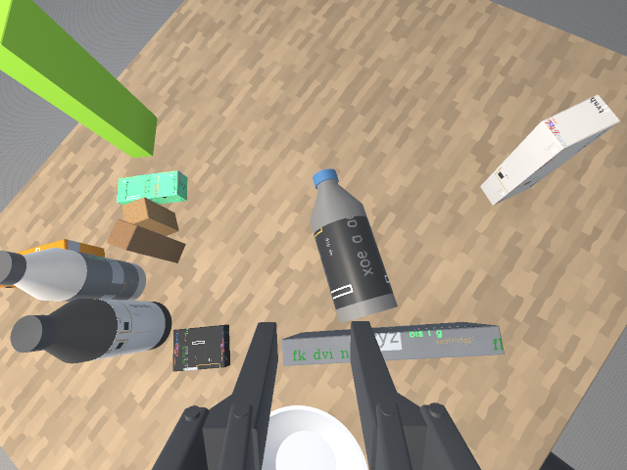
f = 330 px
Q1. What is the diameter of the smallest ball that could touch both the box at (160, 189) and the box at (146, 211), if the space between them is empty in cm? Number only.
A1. 1.6

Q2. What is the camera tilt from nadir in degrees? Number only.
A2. 15

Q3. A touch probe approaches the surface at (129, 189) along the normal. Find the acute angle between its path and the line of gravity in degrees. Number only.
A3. 0

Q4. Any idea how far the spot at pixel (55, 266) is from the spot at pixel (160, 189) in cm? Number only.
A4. 16.0

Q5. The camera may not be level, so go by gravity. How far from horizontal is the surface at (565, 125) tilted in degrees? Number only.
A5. 0

